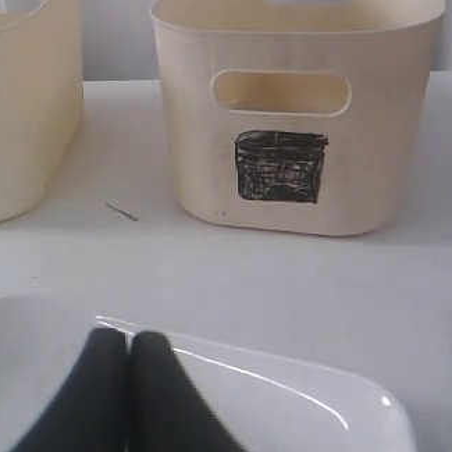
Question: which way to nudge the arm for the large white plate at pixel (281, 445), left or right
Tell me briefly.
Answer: From what I can see, right.

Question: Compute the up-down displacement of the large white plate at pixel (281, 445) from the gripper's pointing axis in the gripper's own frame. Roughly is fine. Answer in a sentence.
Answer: The large white plate at pixel (281, 445) is 13 centimetres down.

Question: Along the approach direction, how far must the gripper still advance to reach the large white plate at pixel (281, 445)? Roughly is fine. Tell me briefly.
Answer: Approximately 14 centimetres.

